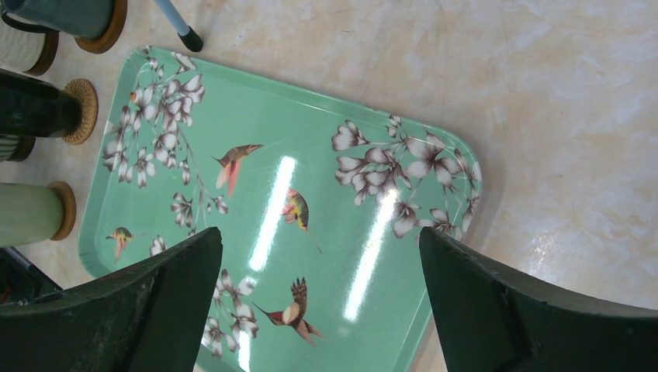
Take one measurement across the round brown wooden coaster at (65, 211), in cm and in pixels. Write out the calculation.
Physical span ≈ 8.6 cm
Edges: (60, 182), (64, 239)
Span in the image = sqrt((64 - 60)^2 + (239 - 182)^2) = 57 px
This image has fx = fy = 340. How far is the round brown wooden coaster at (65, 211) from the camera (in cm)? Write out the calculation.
Depth = focal length * physical span / span in the image = 340 * 8.6 / 57 = 51.3 cm
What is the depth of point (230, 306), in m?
0.35
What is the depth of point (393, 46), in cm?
29.3
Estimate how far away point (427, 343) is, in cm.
27.1
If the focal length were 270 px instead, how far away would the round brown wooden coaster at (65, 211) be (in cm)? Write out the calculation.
Depth = focal length * physical span / span in the image = 270 * 8.6 / 57 = 40.7 cm
